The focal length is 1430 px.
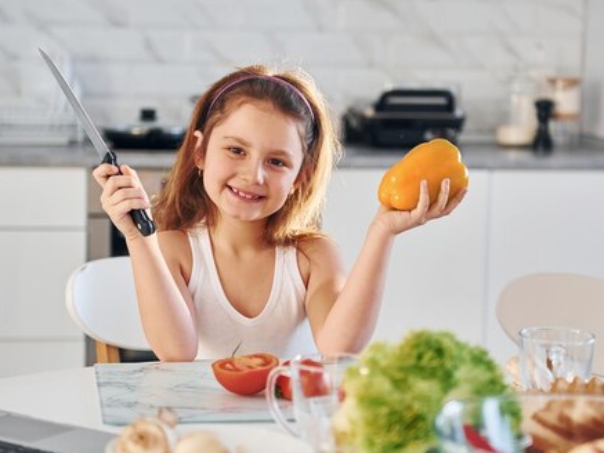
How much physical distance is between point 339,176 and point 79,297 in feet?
4.67

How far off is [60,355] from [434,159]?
2.05 m

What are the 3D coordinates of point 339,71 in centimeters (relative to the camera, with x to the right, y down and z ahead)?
(12, -48, 444)

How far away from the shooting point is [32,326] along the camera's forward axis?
12.5ft

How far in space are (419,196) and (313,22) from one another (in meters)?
2.44

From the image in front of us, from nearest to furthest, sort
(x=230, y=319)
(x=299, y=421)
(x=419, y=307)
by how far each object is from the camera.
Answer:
1. (x=299, y=421)
2. (x=230, y=319)
3. (x=419, y=307)

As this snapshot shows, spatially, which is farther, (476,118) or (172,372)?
(476,118)

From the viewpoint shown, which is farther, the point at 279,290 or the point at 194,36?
the point at 194,36

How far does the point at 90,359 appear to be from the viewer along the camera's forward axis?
390 centimetres

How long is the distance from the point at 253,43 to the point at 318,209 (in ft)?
5.80

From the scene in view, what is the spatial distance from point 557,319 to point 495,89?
2121 mm

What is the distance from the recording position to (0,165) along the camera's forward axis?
147 inches

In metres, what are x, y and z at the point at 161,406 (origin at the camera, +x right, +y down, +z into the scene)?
(-0.18, 0.23, 1.80)

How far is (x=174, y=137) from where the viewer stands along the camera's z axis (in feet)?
13.0

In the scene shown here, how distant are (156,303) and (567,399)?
115 centimetres

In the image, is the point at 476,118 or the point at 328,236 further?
the point at 476,118

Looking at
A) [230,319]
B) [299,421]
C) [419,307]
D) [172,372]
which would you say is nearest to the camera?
[299,421]

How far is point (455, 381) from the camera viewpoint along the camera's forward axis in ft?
4.08

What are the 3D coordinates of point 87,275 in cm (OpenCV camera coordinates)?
(-38, 9, 249)

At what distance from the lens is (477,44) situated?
4.50m

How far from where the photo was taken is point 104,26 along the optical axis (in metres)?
4.31

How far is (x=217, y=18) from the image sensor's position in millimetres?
4359

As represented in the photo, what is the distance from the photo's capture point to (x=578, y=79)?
4395 millimetres
